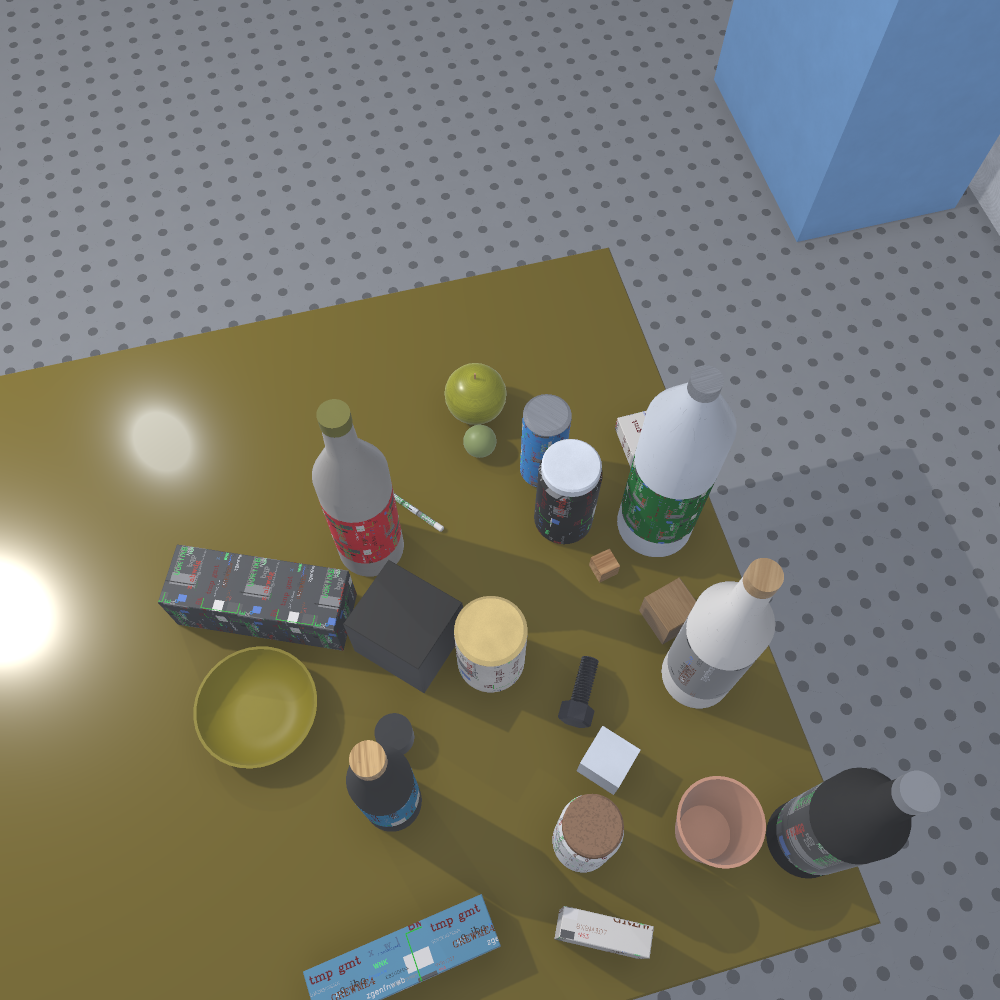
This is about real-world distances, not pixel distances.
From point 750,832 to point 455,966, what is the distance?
0.311 metres

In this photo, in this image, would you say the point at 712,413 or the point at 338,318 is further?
the point at 338,318

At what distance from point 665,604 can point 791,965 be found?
804mm

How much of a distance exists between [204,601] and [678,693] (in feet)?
1.676

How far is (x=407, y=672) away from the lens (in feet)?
3.327

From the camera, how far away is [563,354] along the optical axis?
1250mm

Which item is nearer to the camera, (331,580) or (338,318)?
(331,580)

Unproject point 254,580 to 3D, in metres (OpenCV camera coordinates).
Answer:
(-0.261, 0.086, 1.034)

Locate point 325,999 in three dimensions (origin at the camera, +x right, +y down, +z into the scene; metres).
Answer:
(-0.161, 0.460, 0.896)

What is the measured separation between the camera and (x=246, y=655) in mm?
1050

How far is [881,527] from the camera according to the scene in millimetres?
1830

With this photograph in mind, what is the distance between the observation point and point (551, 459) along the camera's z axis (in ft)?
3.366

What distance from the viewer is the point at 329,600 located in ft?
3.363

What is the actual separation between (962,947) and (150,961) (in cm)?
123.4

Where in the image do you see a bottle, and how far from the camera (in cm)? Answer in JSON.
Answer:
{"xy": [383, 786], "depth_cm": 84.4}

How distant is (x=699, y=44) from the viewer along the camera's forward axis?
2389 mm

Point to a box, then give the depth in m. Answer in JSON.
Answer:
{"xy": [604, 933], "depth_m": 0.890}

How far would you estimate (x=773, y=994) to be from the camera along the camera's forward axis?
1.490 meters

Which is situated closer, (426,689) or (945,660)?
(426,689)
